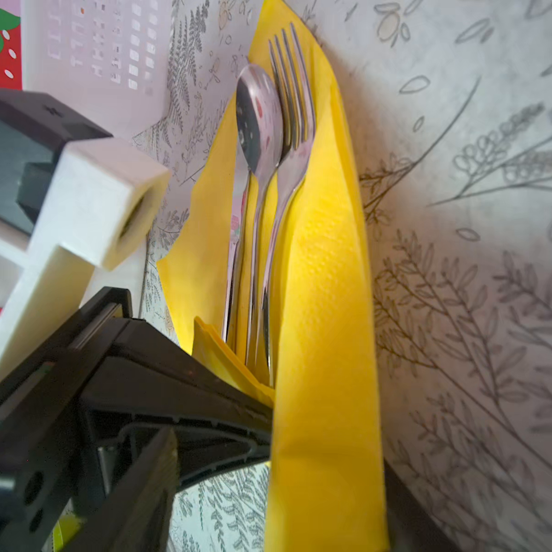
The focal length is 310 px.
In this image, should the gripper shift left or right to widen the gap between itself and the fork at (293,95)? left
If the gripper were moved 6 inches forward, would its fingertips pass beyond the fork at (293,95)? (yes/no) yes
